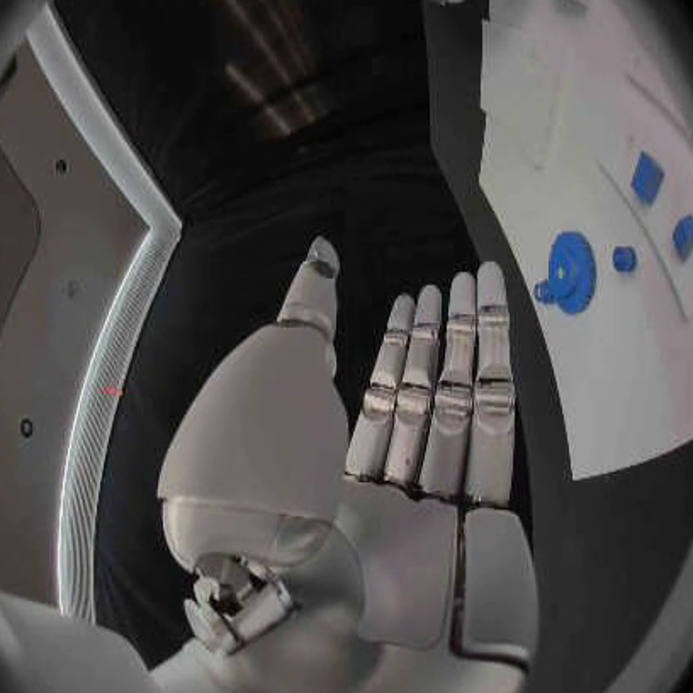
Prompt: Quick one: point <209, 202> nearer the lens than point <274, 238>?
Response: No.

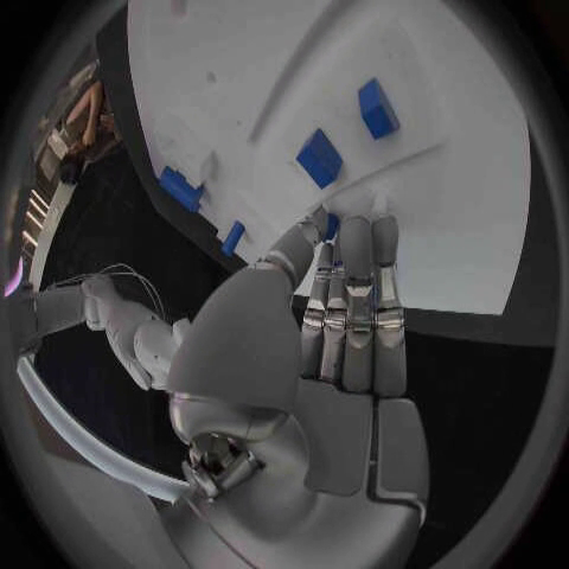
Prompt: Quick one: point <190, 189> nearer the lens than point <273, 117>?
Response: No.

